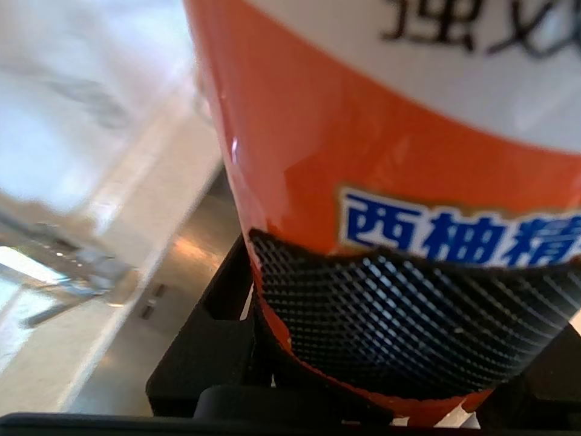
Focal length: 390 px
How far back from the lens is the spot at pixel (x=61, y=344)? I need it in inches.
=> 19 inches.
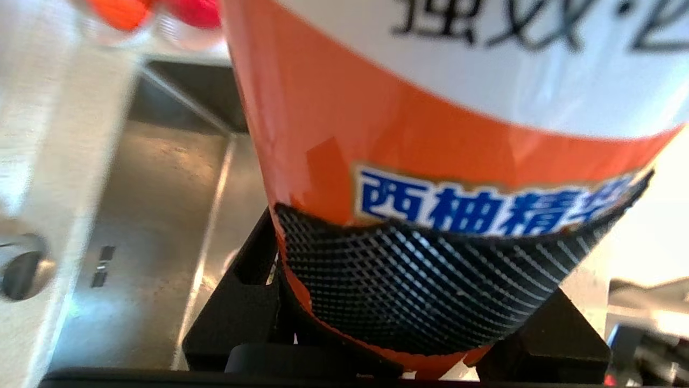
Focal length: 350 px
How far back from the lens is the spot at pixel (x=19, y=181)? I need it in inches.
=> 15 inches.
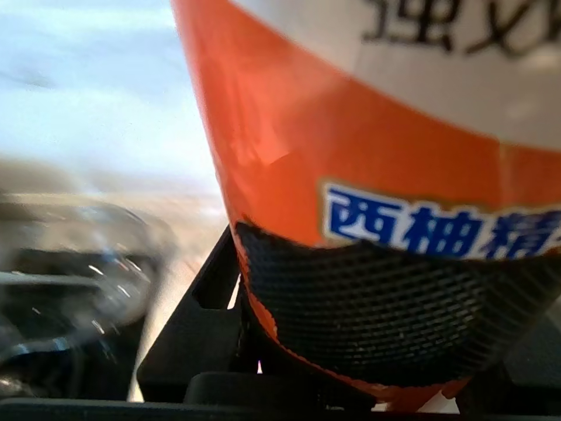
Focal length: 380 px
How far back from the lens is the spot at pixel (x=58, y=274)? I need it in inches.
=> 19 inches.
